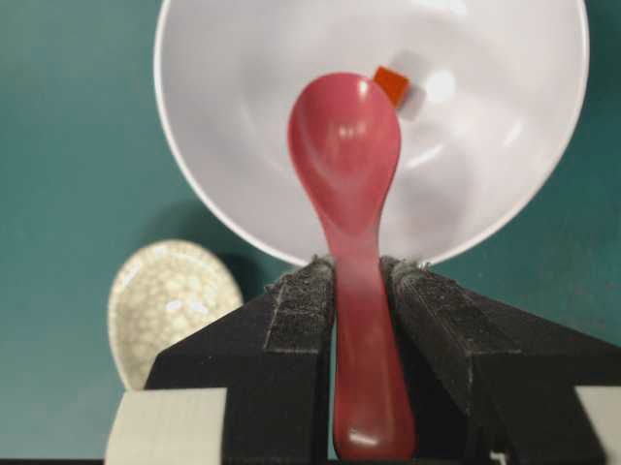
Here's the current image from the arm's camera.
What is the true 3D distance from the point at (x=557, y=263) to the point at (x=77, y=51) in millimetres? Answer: 245 mm.
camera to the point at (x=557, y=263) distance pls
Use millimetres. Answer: 280 mm.
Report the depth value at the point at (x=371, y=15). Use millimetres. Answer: 270 mm.
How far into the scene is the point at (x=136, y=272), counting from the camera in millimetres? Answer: 280 mm.
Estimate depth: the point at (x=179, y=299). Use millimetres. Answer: 297 mm.
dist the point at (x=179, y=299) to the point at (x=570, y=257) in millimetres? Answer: 178 mm.
